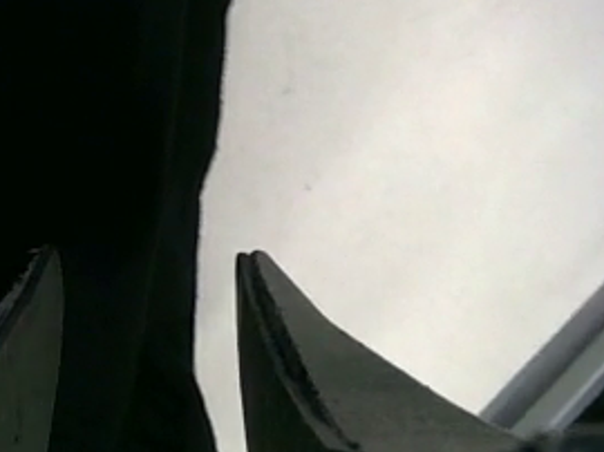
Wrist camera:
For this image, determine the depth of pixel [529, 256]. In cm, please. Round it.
28 centimetres
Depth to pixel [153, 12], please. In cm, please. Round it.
16 centimetres
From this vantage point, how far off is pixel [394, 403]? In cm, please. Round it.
9 centimetres
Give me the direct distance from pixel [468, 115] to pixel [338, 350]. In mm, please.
146 millimetres
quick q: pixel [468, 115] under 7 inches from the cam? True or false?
false
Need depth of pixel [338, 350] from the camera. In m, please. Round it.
0.10 metres
